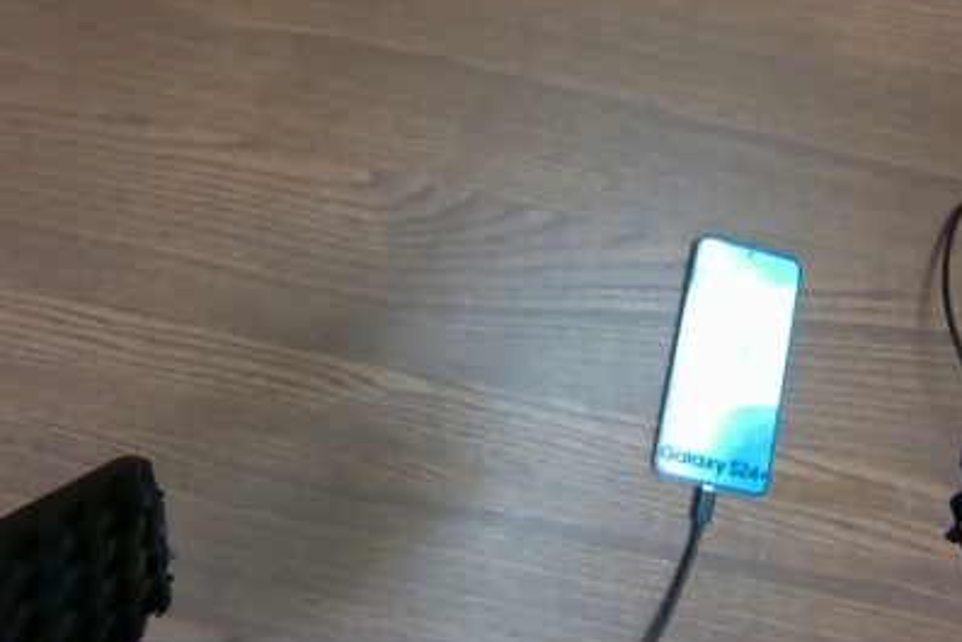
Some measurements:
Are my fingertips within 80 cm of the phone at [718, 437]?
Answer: Yes.
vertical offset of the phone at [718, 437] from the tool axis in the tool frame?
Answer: Down by 27.2 cm.
